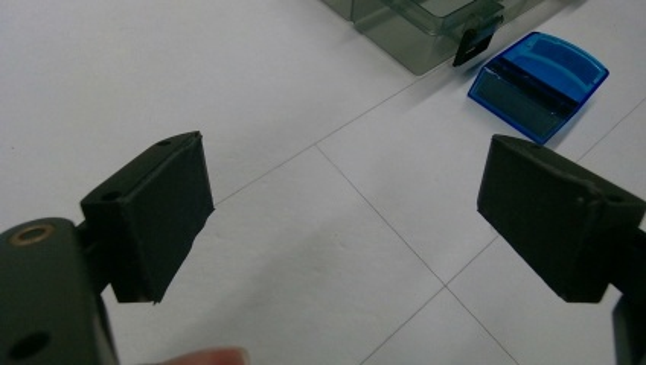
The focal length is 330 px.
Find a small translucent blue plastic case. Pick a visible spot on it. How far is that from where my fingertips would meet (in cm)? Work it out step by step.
Where the fingertips would meet: at (337, 168), depth ≈ 10.8 cm
Small translucent blue plastic case: at (537, 82), depth ≈ 17.3 cm
Ahead = object depth - fingertip depth = 17.3 - 10.8 = 6.5 cm
Right of the fingertips ≈ 10.8 cm
Down from the fingertips ≈ -4.8 cm
Straight-line distance = sqrt(ahead^2 + right^2 + down^2) = sqrt(6.5^2 + 10.8^2 + (-4.8)^2) = 13.5 cm
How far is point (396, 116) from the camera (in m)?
0.187
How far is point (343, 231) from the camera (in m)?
0.153
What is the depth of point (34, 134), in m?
0.176
